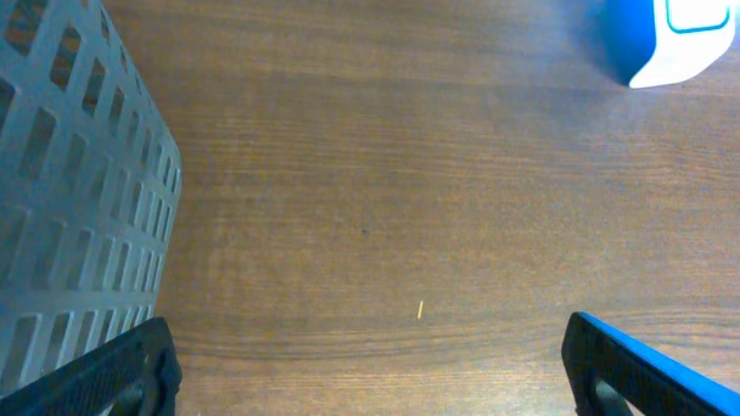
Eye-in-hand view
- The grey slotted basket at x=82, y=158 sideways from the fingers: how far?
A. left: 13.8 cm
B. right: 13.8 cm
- A
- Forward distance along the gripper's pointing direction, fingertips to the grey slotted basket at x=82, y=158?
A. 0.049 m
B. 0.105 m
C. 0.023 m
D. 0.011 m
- B
